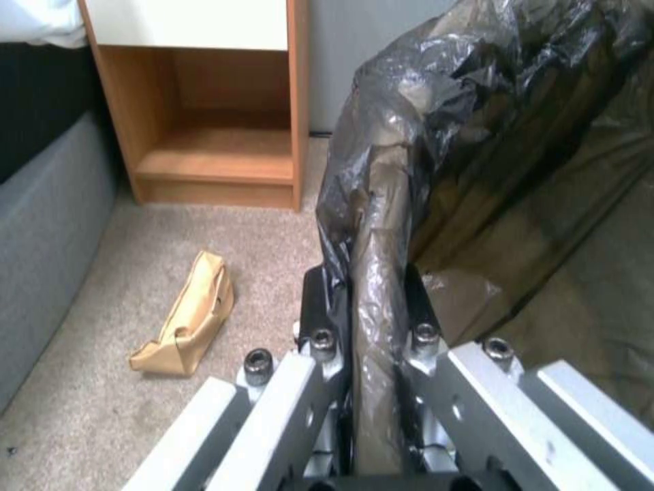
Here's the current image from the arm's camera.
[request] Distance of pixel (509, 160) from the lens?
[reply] From the viewpoint of this photo, pixel (509, 160) is 6.8 in away.
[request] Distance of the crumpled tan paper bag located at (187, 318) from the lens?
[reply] From the viewpoint of this photo, the crumpled tan paper bag located at (187, 318) is 20.5 in away.
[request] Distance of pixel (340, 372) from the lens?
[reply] From the viewpoint of this photo, pixel (340, 372) is 3.9 in away.
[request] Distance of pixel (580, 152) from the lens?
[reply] From the viewpoint of this photo, pixel (580, 152) is 7.2 in away.
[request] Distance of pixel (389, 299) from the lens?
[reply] From the viewpoint of this photo, pixel (389, 299) is 4.1 in away.
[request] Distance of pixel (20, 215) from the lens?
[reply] From the viewpoint of this photo, pixel (20, 215) is 19.1 in away.
